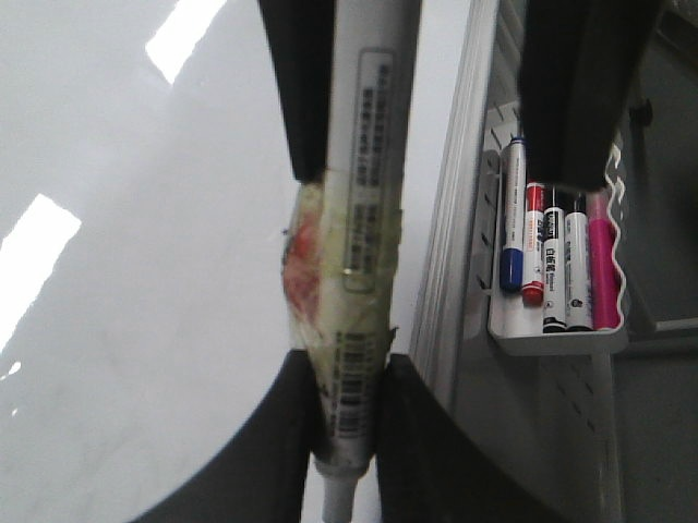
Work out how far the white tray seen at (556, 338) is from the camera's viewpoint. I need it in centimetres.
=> roughly 36.1 centimetres
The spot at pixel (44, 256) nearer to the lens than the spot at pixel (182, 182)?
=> yes
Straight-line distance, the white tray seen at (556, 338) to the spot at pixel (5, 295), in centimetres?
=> roughly 31.3 centimetres
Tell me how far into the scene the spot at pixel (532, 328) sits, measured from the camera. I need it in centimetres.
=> roughly 38.3 centimetres
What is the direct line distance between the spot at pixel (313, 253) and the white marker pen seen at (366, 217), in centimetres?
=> roughly 1.5 centimetres
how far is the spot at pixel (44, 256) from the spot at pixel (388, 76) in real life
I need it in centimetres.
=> roughly 16.4 centimetres
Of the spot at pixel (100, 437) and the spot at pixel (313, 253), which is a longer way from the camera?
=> the spot at pixel (100, 437)
